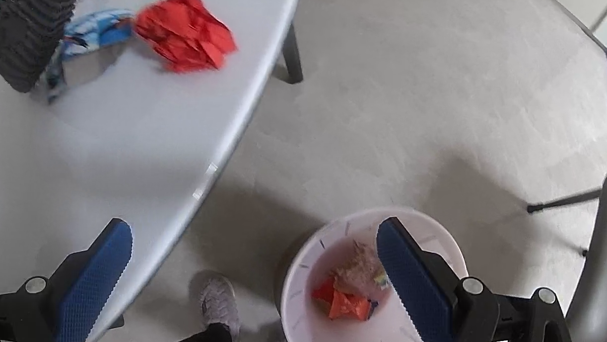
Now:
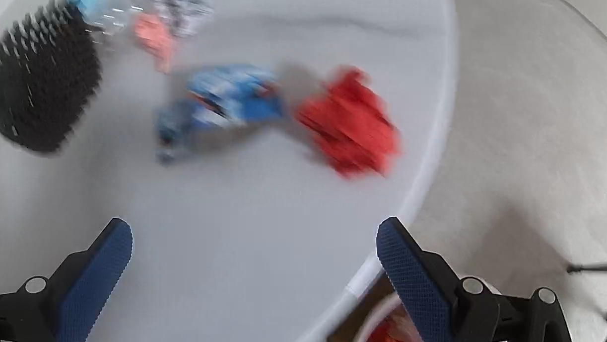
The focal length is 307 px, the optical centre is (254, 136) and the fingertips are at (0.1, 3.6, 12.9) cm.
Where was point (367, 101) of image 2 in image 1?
[189, 2]
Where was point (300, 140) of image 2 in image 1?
[149, 57]
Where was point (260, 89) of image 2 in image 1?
[115, 21]
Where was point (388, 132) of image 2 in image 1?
[217, 31]
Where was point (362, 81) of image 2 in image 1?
out of view
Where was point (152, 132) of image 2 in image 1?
[42, 82]
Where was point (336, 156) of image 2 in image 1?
[170, 56]
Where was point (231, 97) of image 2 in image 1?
[91, 31]
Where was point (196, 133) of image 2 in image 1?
[64, 65]
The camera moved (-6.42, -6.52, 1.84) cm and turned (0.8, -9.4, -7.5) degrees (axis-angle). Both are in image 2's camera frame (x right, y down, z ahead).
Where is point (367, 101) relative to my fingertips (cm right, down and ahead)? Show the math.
Match in image 1: (189, 2)
Lens distortion: too large to triangulate
Estimated depth: about 16.8 cm
Right of the camera: about 6.5 cm
Down from the camera: about -2.0 cm
From the fingertips = (right, down, depth) - fingertips = (6.5, -2.0, 16.8) - (0.1, 3.6, 12.9) = (6.4, -5.6, 3.9) cm
Between the fingers? no
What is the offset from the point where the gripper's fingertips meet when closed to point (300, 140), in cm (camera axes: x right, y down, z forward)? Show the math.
Match in image 1: (149, 57)
Lens distortion: small
Corrected for the turn = (149, 57) rotated by (-0.8, 9.4, 7.5) degrees = (213, 55)
Parallax in x = 213 - 300 = -87 px
Pixels from centre = 213 - 254 = -41 px
Depth = (focal length * move right - pixels from centre * move ahead) / parallax = (307 * (-6.42) - (-41) * 1.84) / (-87) = (-1970.94 - (-75.44)) / (-87) = -1895.5 / (-87) = 21.8 cm
Right of the camera = (x - centre x) * depth / focal length = (300 - 254) * 21.8 / 307 = 3.3 cm
Down from the camera = (y - centre y) * depth / focal length = (140 - 136) * 21.8 / 307 = 0.3 cm
From the fingertips = (right, down, depth) - fingertips = (3.3, 0.3, 21.8) - (0.1, 3.6, 12.9) = (3.2, -3.3, 8.9) cm
Between the fingers? no
